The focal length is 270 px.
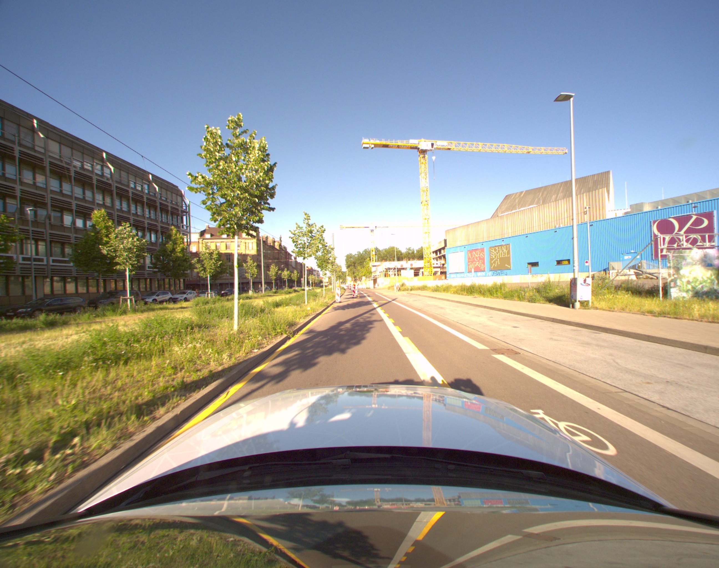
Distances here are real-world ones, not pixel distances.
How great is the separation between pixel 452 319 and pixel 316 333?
5777 mm

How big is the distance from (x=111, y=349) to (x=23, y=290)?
40.0 meters

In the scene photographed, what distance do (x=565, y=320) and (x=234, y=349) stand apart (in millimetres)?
9635

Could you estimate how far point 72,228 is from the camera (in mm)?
32634

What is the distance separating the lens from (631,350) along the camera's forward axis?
5.50 meters

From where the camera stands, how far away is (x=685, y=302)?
9.14 meters

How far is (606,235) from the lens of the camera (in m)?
34.3

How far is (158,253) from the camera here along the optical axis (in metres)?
37.2

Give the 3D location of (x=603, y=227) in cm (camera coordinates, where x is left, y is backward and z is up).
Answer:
(-3069, -3460, 702)

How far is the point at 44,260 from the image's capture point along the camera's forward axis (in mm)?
29880

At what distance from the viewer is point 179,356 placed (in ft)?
17.3

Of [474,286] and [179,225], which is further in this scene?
[179,225]

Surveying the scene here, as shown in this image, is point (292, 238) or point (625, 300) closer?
point (625, 300)

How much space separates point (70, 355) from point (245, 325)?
3648mm

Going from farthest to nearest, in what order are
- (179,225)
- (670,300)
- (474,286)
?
(179,225) > (474,286) > (670,300)

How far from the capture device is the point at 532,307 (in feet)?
39.2

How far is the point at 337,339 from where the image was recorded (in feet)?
23.9

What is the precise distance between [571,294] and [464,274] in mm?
46239

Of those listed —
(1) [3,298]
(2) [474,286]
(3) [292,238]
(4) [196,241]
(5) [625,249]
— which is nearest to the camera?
(3) [292,238]

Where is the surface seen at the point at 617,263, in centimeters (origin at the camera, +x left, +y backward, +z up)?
(-3021, -3218, 221)

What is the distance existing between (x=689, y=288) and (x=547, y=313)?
249 inches

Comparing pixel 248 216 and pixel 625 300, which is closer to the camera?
pixel 248 216

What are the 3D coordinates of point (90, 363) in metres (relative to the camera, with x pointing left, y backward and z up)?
(4.53, -4.44, -1.32)
